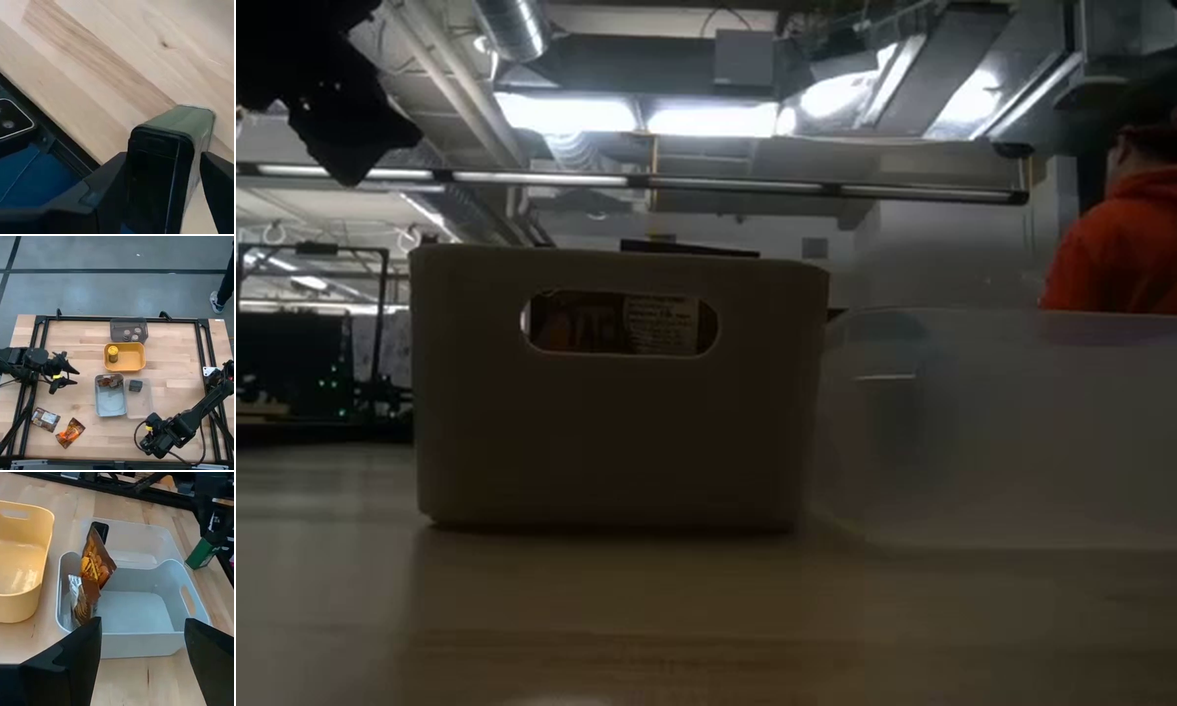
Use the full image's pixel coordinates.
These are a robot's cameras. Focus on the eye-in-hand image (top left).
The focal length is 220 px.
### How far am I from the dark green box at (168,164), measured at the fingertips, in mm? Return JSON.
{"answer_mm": 7}

